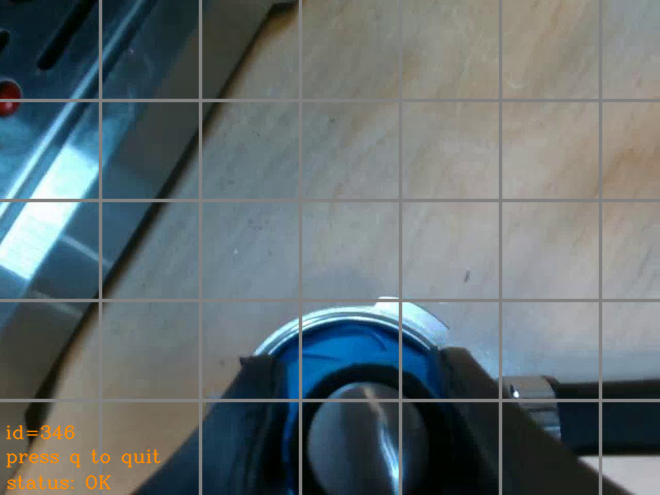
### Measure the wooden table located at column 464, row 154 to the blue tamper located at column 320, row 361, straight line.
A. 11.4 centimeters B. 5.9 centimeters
A. 11.4 centimeters

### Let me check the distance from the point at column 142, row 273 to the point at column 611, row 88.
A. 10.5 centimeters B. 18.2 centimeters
B. 18.2 centimeters

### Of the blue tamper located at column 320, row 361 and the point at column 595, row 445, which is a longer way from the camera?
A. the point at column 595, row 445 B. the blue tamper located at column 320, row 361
A. the point at column 595, row 445

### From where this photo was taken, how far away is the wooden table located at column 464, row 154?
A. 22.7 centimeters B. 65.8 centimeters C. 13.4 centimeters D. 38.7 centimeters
A. 22.7 centimeters

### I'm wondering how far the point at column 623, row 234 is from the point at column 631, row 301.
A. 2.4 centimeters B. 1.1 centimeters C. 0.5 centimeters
A. 2.4 centimeters

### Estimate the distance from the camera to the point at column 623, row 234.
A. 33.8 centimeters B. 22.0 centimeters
B. 22.0 centimeters

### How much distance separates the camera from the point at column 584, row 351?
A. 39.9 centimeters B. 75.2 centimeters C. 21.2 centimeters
C. 21.2 centimeters

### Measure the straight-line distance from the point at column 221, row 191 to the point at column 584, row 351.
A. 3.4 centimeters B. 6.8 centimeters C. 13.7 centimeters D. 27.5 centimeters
C. 13.7 centimeters

